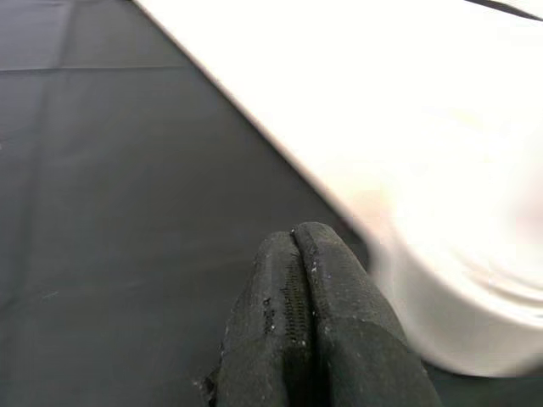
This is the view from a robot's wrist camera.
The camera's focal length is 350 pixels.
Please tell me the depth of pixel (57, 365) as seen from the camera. 145 millimetres
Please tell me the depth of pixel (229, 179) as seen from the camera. 232 millimetres
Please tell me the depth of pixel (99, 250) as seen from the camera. 186 millimetres
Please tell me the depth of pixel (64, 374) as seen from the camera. 142 millimetres
